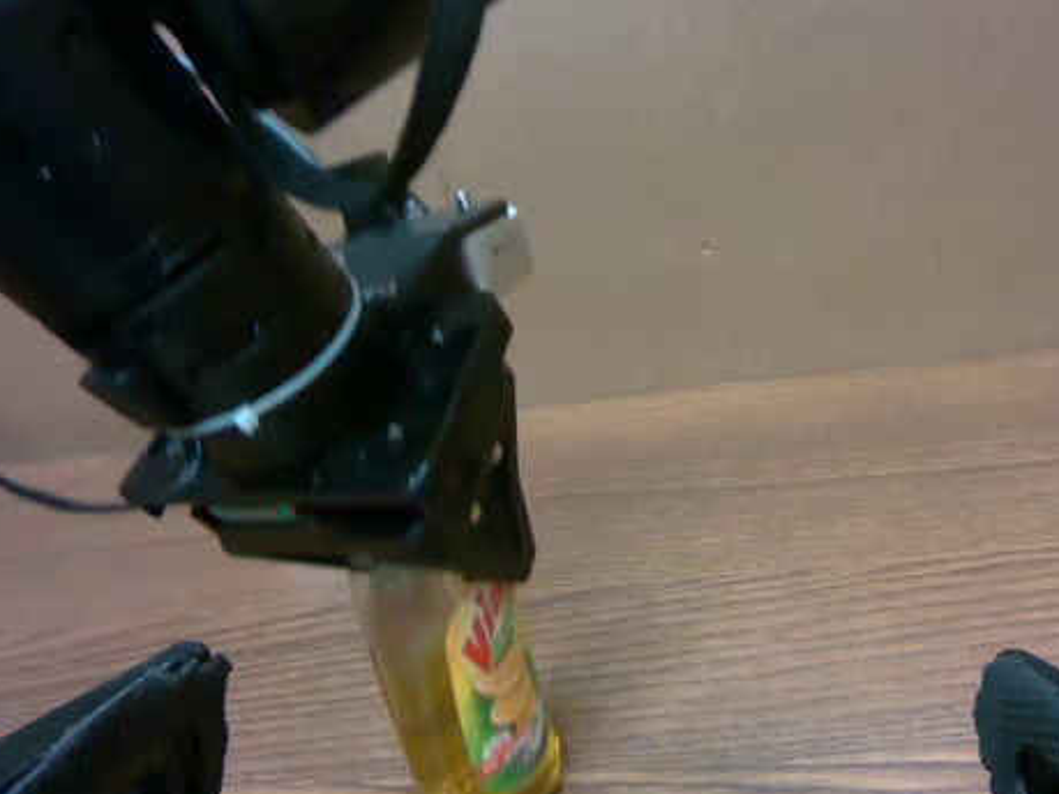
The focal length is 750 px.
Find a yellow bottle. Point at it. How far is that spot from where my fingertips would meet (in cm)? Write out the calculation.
Where the fingertips would meet: pixel (619, 685), depth ~ 9.5 cm
Yellow bottle: pixel (439, 622), depth ~ 23.5 cm
Forward = object depth - fingertip depth = 23.5 - 9.5 = 14.0 cm
Right of the fingertips ~ -5.7 cm
Down from the fingertips ~ 3.2 cm
Distance = sqrt(forward**2 + right**2 + down**2) = sqrt(14.0**2 + (-5.7)**2 + 3.2**2) = 15.5 cm
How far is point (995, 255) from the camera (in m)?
0.578
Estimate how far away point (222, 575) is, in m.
0.483
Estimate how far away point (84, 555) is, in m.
0.538
